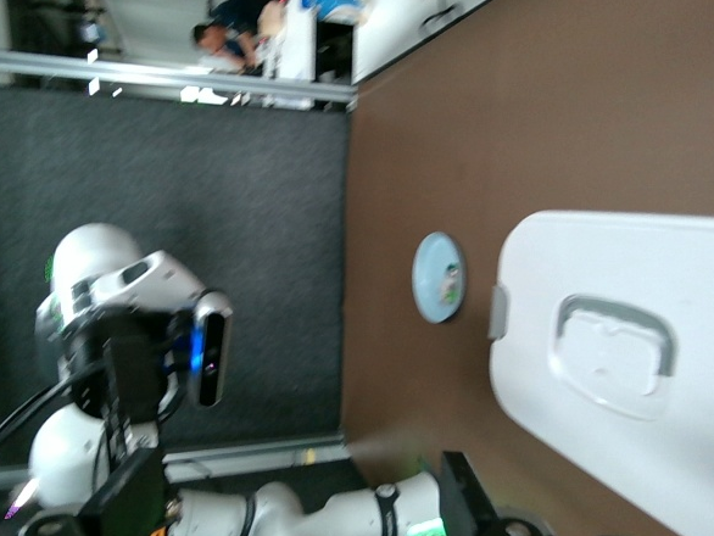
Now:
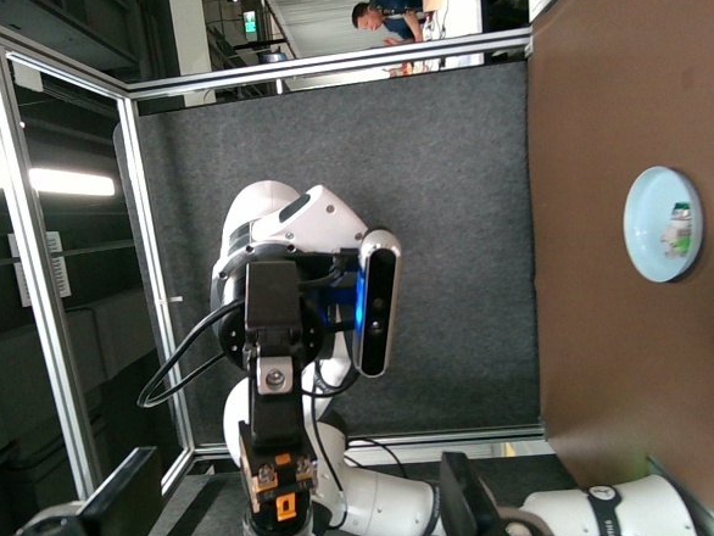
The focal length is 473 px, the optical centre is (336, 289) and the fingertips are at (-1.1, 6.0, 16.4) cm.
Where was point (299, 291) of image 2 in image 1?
[150, 360]
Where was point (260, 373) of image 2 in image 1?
[130, 438]
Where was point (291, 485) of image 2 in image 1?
[162, 522]
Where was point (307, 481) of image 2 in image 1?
[173, 517]
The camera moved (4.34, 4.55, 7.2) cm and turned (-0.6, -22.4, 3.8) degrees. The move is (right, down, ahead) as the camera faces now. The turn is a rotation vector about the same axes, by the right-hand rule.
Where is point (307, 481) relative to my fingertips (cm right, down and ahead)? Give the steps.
Match in image 1: (173, 517)
Lens distortion: small
Corrected for the turn = (173, 517) rotated by (0.6, 22.4, -3.8) degrees = (378, 504)
Parallax in x = 378 − 307 = 71 px
Pixels from centre = 378 − 336 = 42 px
Depth = (focal length × move right − pixels from centre × move ahead) ÷ parallax = (473 × 4.34 − 42 × 7.2) ÷ 71 = (2052.82 − 302.4) ÷ 71 = 1750.42 ÷ 71 = 24.7 cm
Right of the camera = (x − centre x) × depth ÷ focal length = (307 − 336) × 24.7 ÷ 473 = -1.5 cm
Down from the camera = (y − centre y) × depth ÷ focal length = (481 − 289) × 24.7 ÷ 473 = 10.0 cm
Offset = (right, down, depth) − fingertips = (-1.5, 10.0, 24.7) − (-1.1, 6.0, 16.4) = (-0.4, 4.0, 8.3) cm
If I closed now, would that point be between the fingertips? no
